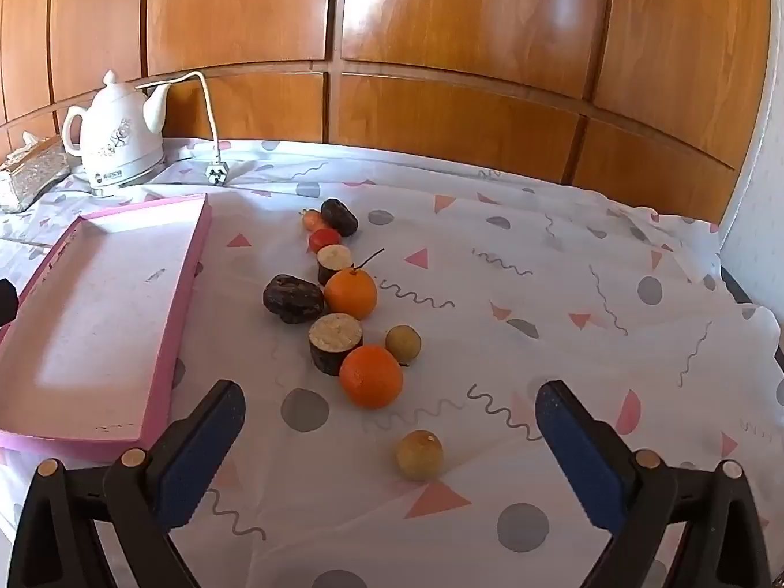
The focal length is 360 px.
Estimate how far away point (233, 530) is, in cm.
13.2
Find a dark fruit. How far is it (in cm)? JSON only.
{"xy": [289, 297], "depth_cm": 24.5}
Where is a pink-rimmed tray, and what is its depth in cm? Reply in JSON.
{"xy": [84, 292], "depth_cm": 24.5}
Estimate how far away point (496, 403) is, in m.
0.220
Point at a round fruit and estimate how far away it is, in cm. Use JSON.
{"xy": [369, 373], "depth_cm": 19.6}
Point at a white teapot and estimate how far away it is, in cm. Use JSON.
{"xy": [123, 123], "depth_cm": 38.4}
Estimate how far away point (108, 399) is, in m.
0.172
